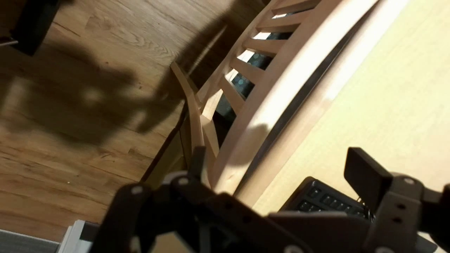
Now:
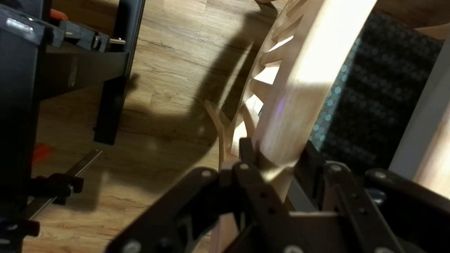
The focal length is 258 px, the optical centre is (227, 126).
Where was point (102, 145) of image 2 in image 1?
[18, 53]
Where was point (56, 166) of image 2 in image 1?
out of view
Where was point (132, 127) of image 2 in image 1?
[58, 45]
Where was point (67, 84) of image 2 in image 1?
out of view
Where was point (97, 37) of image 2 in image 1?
out of view
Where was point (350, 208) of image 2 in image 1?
on the gripper
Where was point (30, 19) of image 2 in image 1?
out of view
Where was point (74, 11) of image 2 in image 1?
out of view
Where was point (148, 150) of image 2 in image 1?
[72, 75]
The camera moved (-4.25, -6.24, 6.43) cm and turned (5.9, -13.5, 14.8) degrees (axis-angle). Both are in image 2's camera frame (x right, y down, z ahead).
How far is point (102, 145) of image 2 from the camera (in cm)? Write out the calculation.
In image 1: (18, 53)
Lens distortion: small
Without the rotation = (18, 53) rotated by (-5.9, 13.5, -14.8) degrees = (99, 129)
Shift in y = 129 - 145 = -16 px
Pixels from centre = 129 - 126 = 3 px
Depth = (focal length × move down - pixels from centre × move ahead) / shift = (258 × (-6.24) - 3 × 6.43) / (-16) = (-1609.92 - 19.29) / (-16) = -1629.21 / (-16) = 101.8 cm
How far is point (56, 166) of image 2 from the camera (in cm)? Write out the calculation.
In image 1: out of view, so can't triangulate
Depth ≈ 103.0 cm
